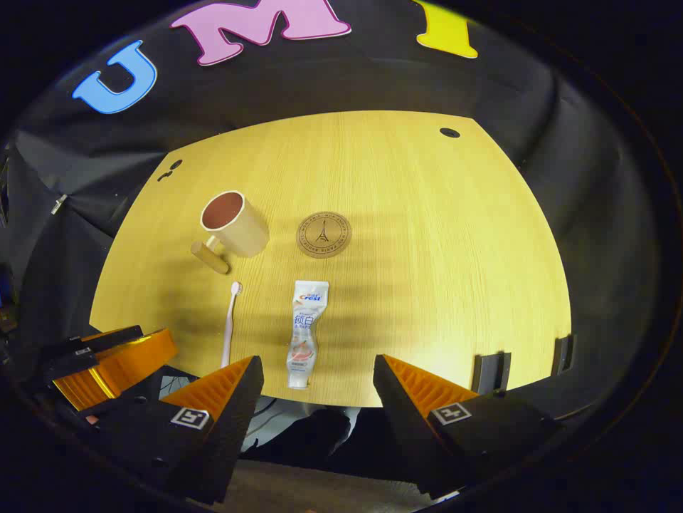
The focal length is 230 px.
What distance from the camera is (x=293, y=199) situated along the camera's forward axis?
42.1cm

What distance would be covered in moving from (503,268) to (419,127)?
0.45 meters

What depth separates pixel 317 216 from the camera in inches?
15.32

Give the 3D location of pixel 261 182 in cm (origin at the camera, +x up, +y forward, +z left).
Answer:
(19.0, 46.0, 17.2)

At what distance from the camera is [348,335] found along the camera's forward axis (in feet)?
0.96

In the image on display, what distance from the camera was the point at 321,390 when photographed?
0.846ft

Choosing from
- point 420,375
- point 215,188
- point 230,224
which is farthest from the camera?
point 215,188

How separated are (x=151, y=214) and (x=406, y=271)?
26.60 inches

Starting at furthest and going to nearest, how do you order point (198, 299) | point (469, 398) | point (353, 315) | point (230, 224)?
point (198, 299)
point (353, 315)
point (230, 224)
point (469, 398)

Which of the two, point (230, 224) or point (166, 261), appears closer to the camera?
point (230, 224)

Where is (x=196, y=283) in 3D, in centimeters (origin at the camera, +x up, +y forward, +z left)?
(-5.5, 35.5, 26.5)

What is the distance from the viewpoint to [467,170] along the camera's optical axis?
1.341 feet

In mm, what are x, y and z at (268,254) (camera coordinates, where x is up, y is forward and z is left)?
(5, 368, 121)

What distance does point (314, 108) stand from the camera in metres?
0.54

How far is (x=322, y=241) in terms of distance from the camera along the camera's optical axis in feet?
1.19

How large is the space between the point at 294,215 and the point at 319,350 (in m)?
0.26

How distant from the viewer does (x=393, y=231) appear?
0.36 meters

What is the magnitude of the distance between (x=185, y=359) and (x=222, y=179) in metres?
0.47

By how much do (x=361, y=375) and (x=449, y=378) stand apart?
124mm

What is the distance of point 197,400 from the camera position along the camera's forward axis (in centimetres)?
7.1

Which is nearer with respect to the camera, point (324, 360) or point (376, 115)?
point (324, 360)

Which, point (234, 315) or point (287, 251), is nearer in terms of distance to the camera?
point (234, 315)

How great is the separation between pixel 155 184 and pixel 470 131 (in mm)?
1018
